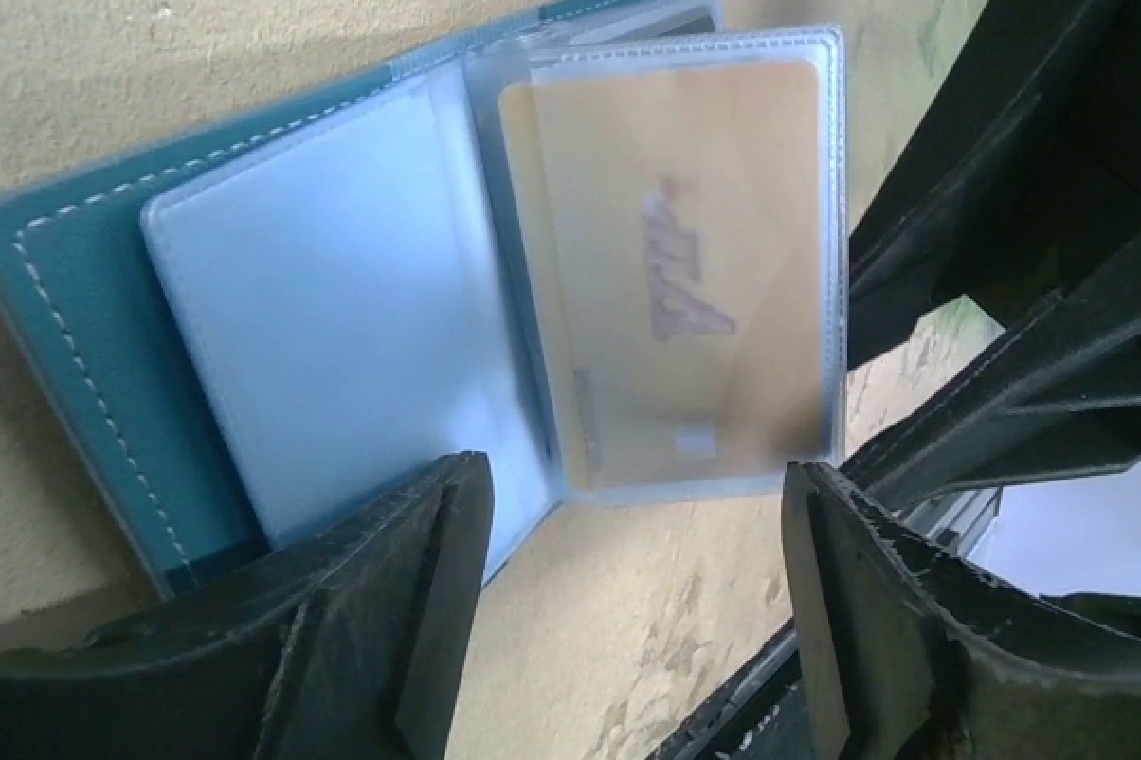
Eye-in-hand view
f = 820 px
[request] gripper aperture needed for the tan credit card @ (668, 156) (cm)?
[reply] 5.1 centimeters.
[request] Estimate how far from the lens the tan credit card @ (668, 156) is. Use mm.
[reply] 132 millimeters.
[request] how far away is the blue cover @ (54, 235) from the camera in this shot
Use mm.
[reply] 88 millimeters.
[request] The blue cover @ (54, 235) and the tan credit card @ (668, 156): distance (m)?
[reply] 0.082 meters.
